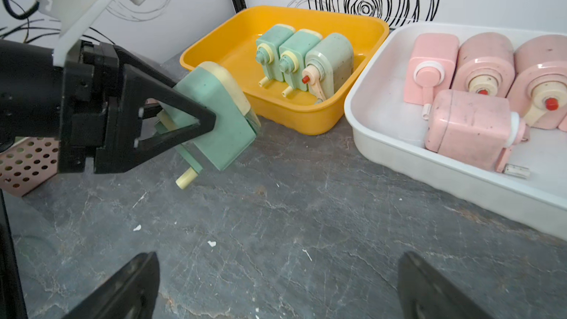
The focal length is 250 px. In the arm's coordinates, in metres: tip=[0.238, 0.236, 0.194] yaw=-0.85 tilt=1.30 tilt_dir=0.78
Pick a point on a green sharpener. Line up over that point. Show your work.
Green sharpener: pixel (221, 94)
Where the gripper would land: below the image
Gap right in the image: about -0.056 m
Gap up in the image: about 0.142 m
Image right, in the arm's axes = (cos(yaw), sin(yaw)) = (cos(-0.85), sin(-0.85)) = (0.660, -0.751)
Image up, in the arm's axes = (-sin(yaw), cos(yaw)) = (0.751, 0.660)
Move = gap right * image right + gap up * image up = -0.056 * (0.660, -0.751) + 0.142 * (0.751, 0.660) = (0.070, 0.136) m
Goal = tip + move = (0.238, 0.236) + (0.070, 0.136) = (0.308, 0.372) m
Length of the move = sqrt(0.070^2 + 0.136^2) = 0.153 m
Already lined up (within 0.02 m)? 0.153 >= 0.02, so no
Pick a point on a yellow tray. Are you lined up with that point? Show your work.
Yellow tray: pixel (317, 126)
Where the gripper would land: below the image
Gap right in the image: about 0.021 m
Gap up in the image: about 0.222 m
Image right, in the arm's axes = (cos(yaw), sin(yaw)) = (cos(-0.85), sin(-0.85)) = (0.660, -0.751)
Image up, in the arm's axes = (-sin(yaw), cos(yaw)) = (0.751, 0.660)
Move = gap right * image right + gap up * image up = 0.021 * (0.660, -0.751) + 0.222 * (0.751, 0.660) = (0.181, 0.131) m
Goal = tip + move = (0.238, 0.236) + (0.181, 0.131) = (0.419, 0.367) m
Length of the move = sqrt(0.181^2 + 0.131^2) = 0.223 m
Lined up (within 0.02 m)? 0.223 >= 0.02, so no
